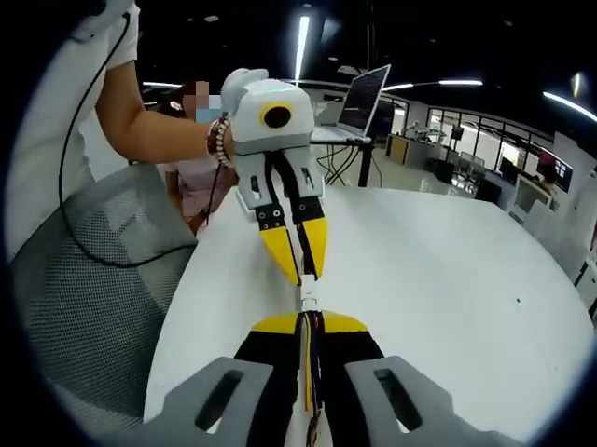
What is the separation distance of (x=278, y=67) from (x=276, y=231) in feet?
19.12

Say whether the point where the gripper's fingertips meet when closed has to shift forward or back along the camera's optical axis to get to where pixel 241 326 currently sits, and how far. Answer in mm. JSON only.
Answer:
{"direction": "forward", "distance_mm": 67}

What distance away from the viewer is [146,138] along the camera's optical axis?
0.687 ft

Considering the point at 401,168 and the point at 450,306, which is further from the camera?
the point at 401,168

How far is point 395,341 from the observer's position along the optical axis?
0.18m

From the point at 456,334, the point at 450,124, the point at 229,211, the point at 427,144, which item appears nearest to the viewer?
the point at 456,334

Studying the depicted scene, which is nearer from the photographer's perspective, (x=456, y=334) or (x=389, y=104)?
(x=456, y=334)

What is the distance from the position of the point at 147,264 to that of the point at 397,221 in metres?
0.49

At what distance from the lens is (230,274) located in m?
0.26

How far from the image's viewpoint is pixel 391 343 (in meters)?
0.18

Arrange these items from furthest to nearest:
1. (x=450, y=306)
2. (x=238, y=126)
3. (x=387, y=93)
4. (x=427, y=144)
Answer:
1. (x=387, y=93)
2. (x=427, y=144)
3. (x=450, y=306)
4. (x=238, y=126)

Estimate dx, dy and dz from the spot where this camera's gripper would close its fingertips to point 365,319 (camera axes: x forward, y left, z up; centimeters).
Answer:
(8.2, -6.0, -5.6)

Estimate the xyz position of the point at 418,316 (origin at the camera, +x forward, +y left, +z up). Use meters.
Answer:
(0.208, -0.148, -0.117)

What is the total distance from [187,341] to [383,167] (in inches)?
167.60

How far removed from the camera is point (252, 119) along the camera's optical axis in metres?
0.14

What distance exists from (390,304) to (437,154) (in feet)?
17.38

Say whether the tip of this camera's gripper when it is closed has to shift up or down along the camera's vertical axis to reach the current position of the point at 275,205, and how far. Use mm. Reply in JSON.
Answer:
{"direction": "up", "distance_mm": 73}

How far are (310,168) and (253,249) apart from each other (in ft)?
0.60

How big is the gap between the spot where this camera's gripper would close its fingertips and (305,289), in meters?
0.02

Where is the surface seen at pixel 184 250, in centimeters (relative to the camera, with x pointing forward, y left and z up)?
(28.8, 20.6, -4.1)

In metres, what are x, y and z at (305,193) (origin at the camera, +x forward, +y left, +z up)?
(0.170, 0.000, 0.029)

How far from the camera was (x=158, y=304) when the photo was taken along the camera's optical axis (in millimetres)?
201

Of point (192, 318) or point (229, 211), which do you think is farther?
point (229, 211)

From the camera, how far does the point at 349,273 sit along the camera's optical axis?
27.8cm

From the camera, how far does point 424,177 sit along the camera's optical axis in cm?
362.2

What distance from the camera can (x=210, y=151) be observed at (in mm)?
233

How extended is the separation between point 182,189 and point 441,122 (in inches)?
268.84
